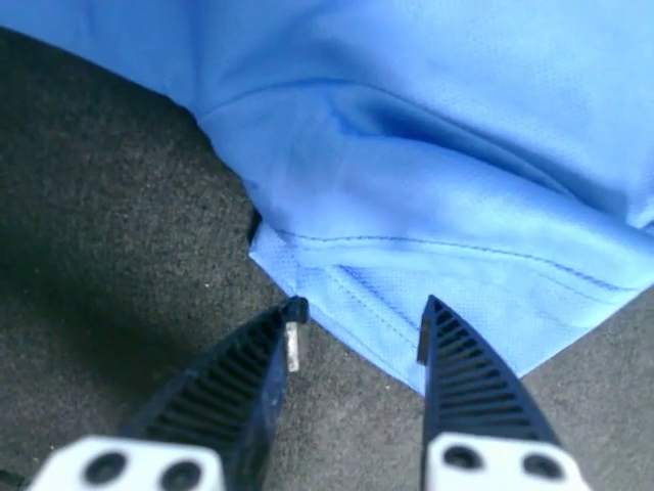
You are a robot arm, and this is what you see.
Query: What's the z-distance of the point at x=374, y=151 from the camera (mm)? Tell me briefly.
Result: Roughly 138mm.
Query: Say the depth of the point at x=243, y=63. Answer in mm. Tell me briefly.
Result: Depth: 139mm.
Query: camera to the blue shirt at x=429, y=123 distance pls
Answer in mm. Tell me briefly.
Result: 146mm from the camera.
